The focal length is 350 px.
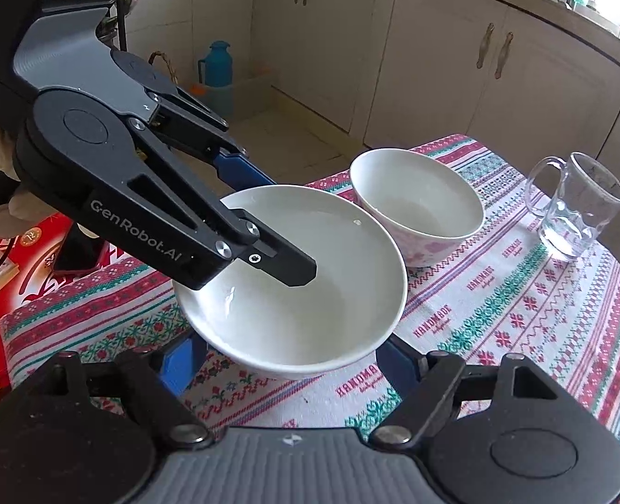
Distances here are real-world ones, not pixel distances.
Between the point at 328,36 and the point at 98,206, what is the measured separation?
1346 mm

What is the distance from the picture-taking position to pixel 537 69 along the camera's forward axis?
64.7 cm

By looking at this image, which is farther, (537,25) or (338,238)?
(537,25)

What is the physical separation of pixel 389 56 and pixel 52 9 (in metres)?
1.133

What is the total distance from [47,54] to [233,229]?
0.107 m

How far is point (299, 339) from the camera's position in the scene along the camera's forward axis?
161 mm

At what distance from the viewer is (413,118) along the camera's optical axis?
3.431 feet

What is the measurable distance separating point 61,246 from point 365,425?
444 millimetres

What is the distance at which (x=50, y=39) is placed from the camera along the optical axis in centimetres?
8.8

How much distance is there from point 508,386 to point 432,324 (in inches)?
6.82

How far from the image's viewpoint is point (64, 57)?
98mm

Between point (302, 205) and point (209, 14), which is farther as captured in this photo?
point (209, 14)

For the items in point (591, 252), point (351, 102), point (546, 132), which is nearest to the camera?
point (591, 252)

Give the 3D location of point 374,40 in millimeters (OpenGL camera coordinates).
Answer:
(225, 715, -1006)

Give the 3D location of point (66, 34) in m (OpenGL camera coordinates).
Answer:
(-0.101, 0.093, -0.097)

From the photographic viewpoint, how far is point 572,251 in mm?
294

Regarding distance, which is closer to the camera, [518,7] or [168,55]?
[518,7]

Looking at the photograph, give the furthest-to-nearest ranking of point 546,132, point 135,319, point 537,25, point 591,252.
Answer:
point 546,132 > point 537,25 > point 591,252 > point 135,319

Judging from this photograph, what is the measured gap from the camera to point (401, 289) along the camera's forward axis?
0.147 meters

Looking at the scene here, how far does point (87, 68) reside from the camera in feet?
0.356

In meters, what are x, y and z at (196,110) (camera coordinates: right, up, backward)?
(-0.062, 0.079, -0.173)

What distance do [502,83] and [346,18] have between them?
61.5 centimetres

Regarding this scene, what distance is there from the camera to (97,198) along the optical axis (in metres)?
0.082
